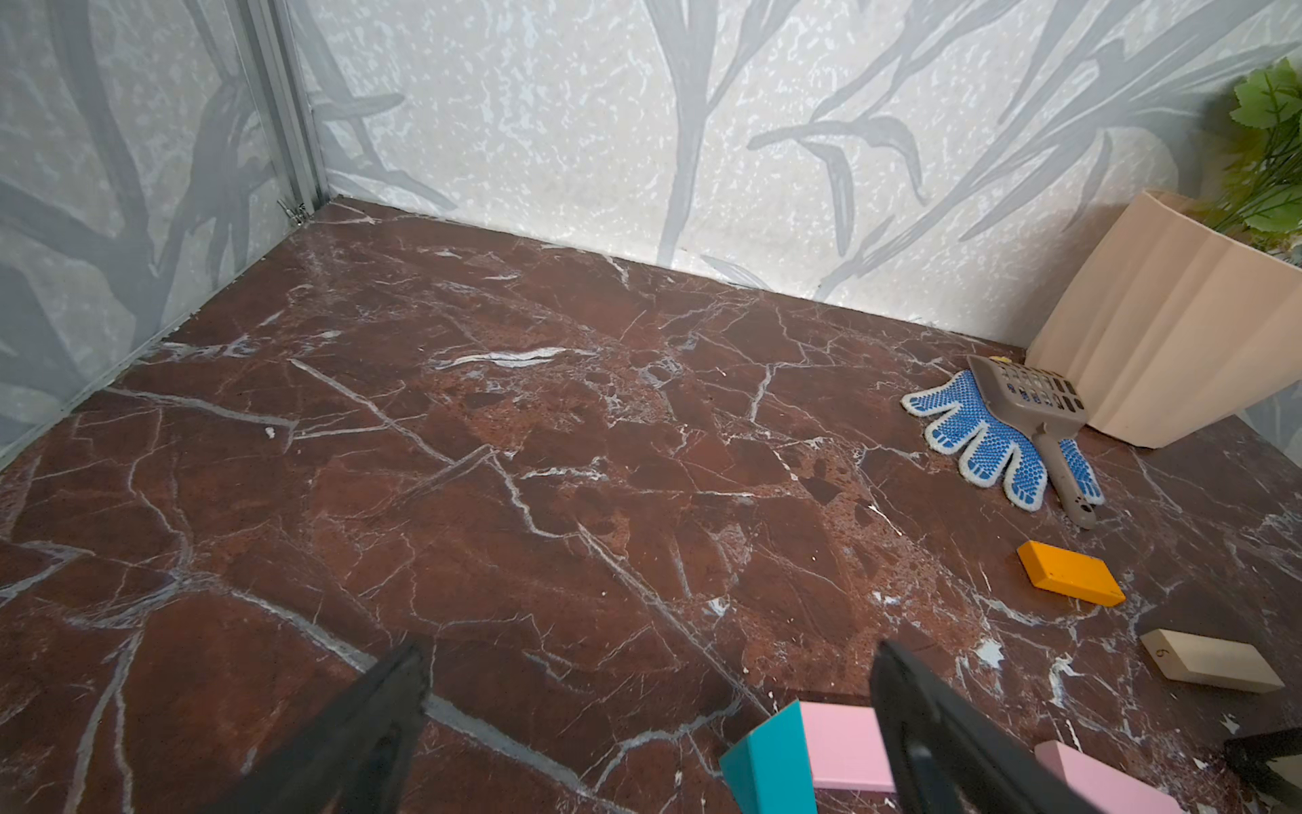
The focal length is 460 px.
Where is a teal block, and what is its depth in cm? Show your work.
Location: (766, 764)
Opposite edges: (723, 772), (807, 757)
Span in pixels = √((807 - 723)² + (772 - 757)²) = 85 px
True span ≈ 3.7 cm
Depth = focal length × true span / span in pixels = 460 × 3.7 / 85 = 20.0 cm
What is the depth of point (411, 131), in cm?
46.8
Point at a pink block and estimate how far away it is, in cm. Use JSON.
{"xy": [1082, 767], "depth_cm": 22.9}
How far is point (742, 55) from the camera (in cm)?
42.9
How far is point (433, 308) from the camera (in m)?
0.383
